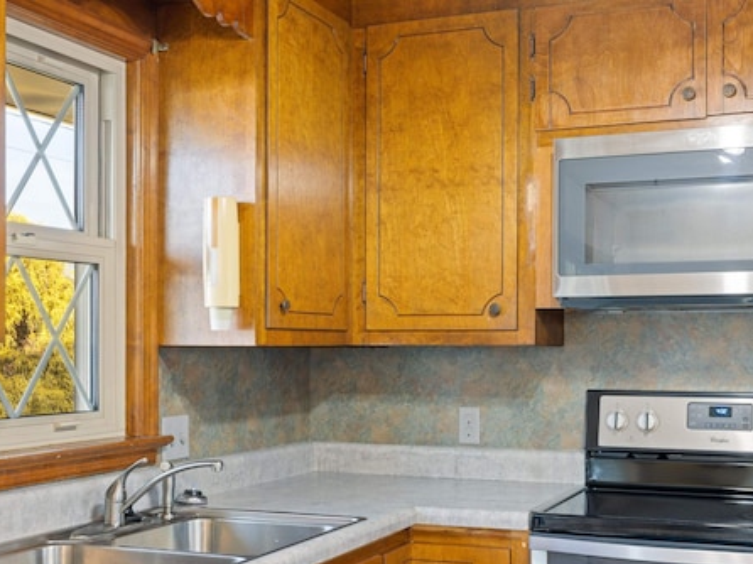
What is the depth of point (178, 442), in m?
2.646
